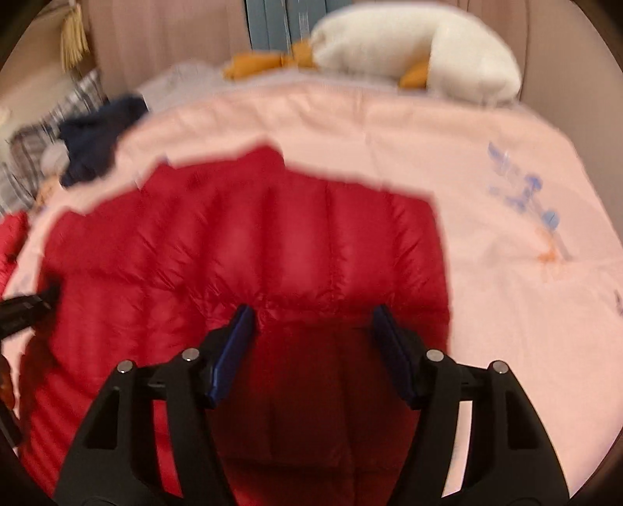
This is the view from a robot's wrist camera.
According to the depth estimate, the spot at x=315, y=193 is 0.188 meters from the camera.
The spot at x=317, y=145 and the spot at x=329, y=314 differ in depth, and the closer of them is the spot at x=329, y=314.
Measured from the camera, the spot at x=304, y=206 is 0.178 meters away.
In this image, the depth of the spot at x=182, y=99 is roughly 0.466 meters.
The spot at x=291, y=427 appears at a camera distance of 0.093 meters.
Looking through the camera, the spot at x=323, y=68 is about 0.395 meters away.
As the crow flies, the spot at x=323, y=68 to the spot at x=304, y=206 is 0.405 meters.
